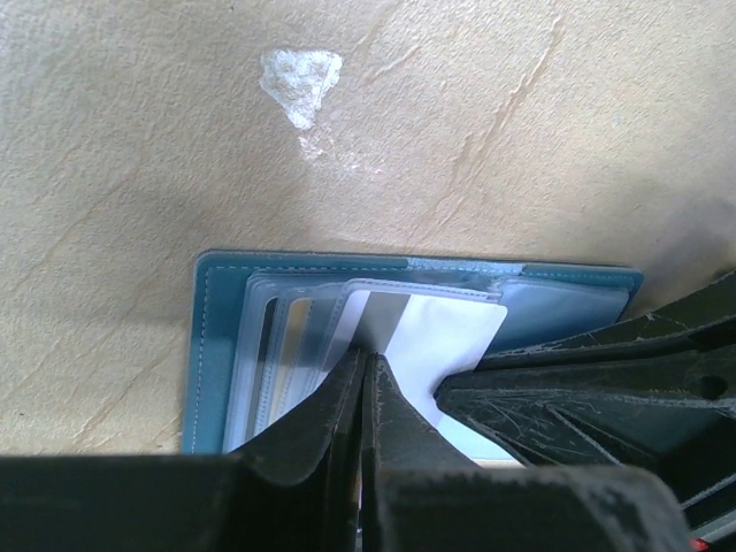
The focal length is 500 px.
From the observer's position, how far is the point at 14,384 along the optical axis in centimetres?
13.2

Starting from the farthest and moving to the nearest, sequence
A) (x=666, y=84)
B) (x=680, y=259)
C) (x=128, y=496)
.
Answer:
(x=680, y=259), (x=666, y=84), (x=128, y=496)

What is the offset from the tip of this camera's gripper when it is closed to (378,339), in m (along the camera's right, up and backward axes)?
(0.004, 0.006, -0.001)

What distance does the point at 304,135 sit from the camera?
0.367 ft

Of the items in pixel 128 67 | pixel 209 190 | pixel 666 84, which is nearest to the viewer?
pixel 128 67

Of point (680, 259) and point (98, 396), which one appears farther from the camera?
point (680, 259)

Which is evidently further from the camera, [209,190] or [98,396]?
[98,396]

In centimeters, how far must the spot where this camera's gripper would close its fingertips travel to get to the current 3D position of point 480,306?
3.9

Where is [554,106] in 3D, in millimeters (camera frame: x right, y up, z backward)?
(49, 45, -128)

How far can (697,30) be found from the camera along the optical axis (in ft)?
0.413

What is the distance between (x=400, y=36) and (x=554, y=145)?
0.188ft

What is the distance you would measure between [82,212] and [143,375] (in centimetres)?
5.6

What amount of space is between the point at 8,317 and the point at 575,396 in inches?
6.13

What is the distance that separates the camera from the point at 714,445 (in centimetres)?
14.3

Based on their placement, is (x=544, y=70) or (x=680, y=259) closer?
(x=544, y=70)

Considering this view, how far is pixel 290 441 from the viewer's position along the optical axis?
81 mm

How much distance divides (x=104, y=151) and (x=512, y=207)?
107 mm

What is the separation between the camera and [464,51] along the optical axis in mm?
111

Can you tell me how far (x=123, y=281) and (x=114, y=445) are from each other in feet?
0.226

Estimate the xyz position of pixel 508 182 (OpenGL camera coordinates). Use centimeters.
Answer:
(4.0, 2.7, -14.0)

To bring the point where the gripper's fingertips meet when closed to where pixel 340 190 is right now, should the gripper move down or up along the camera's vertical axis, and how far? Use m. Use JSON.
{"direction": "up", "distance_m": 0.047}

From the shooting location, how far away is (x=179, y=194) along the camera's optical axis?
0.368 feet

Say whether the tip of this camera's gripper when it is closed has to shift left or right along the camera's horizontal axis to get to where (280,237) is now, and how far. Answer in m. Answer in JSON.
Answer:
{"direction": "left", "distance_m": 0.022}

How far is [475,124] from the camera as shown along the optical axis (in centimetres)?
12.4

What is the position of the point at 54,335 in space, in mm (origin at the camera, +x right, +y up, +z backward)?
(-78, -15, -126)

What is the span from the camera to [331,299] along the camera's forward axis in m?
0.140

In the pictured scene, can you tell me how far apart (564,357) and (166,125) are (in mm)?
134
